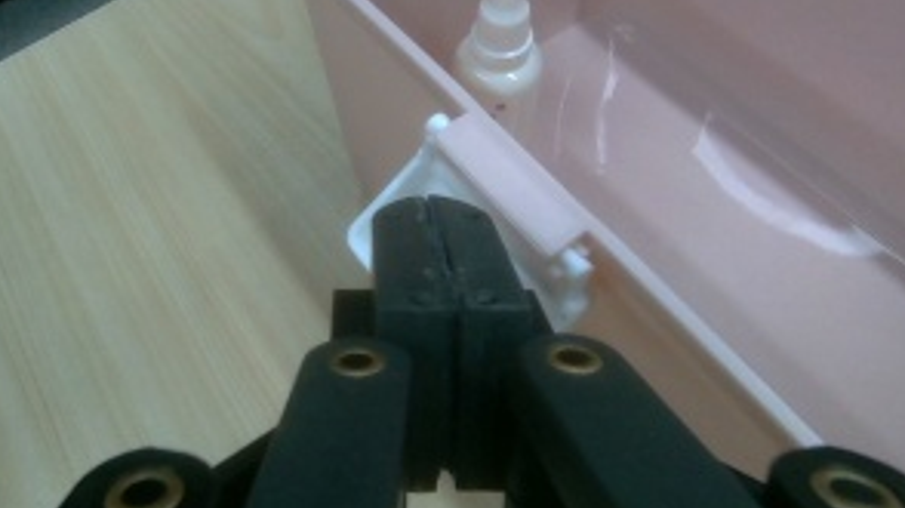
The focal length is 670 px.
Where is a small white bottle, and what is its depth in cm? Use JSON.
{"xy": [500, 60], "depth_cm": 21.7}
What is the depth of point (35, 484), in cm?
23.0
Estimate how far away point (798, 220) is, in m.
0.239
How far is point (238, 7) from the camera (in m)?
0.334
